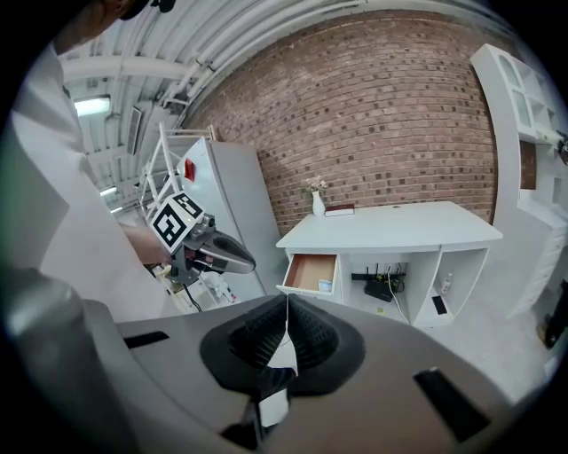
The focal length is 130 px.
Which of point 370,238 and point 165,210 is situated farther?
point 370,238

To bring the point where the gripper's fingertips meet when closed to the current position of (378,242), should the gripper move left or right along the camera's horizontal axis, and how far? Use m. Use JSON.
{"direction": "right", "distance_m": 0.476}

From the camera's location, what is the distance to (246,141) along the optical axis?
1.337 metres

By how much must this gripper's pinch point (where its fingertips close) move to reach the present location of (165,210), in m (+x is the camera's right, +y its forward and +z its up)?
(-0.180, 0.067, 0.079)

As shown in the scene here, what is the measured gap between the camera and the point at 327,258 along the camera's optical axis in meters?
0.880

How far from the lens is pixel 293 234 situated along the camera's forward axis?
37.29 inches

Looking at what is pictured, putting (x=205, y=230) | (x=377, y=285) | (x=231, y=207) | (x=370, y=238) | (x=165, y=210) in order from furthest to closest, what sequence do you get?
(x=377, y=285)
(x=231, y=207)
(x=370, y=238)
(x=205, y=230)
(x=165, y=210)

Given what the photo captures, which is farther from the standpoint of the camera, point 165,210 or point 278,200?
point 278,200

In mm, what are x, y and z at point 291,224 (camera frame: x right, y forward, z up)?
(101, 1475, 23)

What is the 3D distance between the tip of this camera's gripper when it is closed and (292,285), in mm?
825

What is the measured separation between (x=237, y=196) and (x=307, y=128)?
856 millimetres

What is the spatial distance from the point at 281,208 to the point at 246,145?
740mm

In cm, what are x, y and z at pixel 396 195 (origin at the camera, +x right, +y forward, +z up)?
(93.8, 89.4, 25.9)

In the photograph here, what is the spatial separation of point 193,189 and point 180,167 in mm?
282

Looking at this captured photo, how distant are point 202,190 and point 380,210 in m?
1.401

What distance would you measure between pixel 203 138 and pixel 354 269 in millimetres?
1741

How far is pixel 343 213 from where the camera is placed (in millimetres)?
1003

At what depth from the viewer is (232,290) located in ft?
4.758

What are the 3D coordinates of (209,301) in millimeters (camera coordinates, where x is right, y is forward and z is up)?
(-1013, 1578, -1027)

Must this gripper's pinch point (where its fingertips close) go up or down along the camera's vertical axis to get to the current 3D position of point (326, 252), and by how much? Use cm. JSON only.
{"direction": "down", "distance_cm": 8.8}

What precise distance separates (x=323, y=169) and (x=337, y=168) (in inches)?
4.90

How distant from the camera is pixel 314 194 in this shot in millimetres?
1122

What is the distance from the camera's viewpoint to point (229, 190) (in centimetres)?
96.5

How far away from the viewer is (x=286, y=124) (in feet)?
3.544

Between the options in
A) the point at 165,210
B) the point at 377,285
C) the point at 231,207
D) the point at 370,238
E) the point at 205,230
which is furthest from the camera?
the point at 377,285

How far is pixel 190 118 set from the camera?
62.15 inches

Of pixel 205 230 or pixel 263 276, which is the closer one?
pixel 205 230
